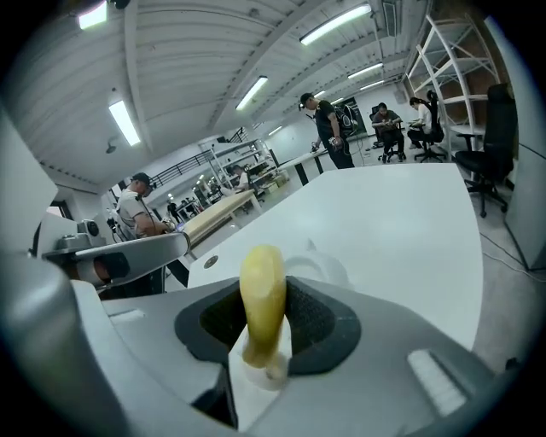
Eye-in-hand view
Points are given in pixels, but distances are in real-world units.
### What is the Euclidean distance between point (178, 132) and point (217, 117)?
1.04 meters

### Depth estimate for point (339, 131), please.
1.21 meters

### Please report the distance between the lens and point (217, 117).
2.59 meters

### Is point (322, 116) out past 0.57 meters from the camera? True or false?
true

